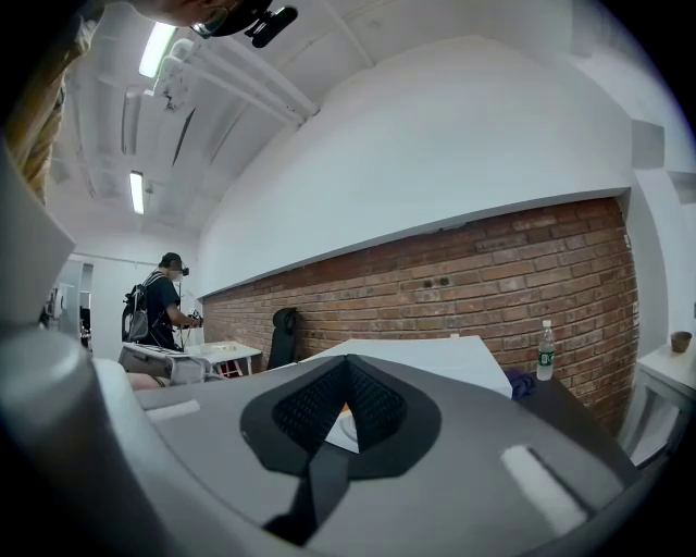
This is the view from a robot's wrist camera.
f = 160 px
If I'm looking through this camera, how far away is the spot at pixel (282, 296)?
128.8cm
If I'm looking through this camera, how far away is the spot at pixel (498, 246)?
56.4cm
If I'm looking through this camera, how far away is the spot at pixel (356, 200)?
80.6cm
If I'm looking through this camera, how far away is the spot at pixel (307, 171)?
105.3cm
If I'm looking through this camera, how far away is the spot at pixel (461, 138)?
52.9cm
